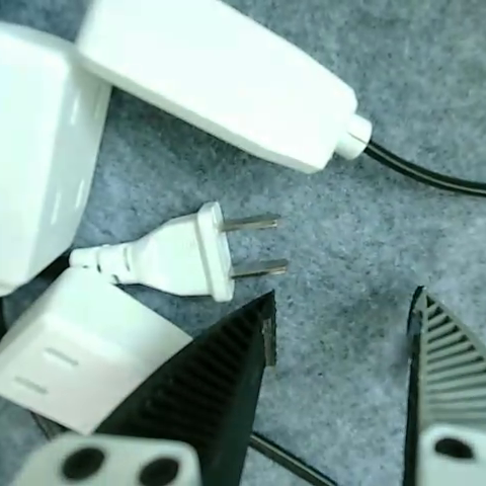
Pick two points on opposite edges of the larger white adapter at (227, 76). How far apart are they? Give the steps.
Real span: about 2.4 cm
Edges: (201, 129), (255, 21)
Span in pixels = sqrt((255 - 201)^2 + (129 - 21)^2) = 121 px
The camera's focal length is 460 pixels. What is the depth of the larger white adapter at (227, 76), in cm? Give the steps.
Depth = focal length * real span / span in pixels = 460 * 2.4 / 121 = 9.1 cm
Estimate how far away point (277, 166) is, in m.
0.13
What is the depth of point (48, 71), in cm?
9.3
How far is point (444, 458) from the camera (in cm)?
7.4
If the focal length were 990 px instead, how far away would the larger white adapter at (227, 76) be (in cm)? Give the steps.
Depth = focal length * real span / span in pixels = 990 * 2.4 / 121 = 19.6 cm
